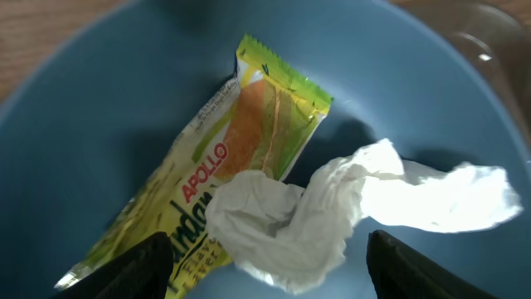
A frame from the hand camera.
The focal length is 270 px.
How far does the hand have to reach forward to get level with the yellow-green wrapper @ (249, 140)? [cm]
5
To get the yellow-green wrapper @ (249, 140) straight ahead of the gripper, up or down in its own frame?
up
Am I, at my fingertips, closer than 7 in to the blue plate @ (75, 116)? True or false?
true
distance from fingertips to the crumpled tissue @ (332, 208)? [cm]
4
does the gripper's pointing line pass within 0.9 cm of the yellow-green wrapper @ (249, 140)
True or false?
false
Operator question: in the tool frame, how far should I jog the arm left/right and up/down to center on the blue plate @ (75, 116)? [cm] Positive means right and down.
-7, -4
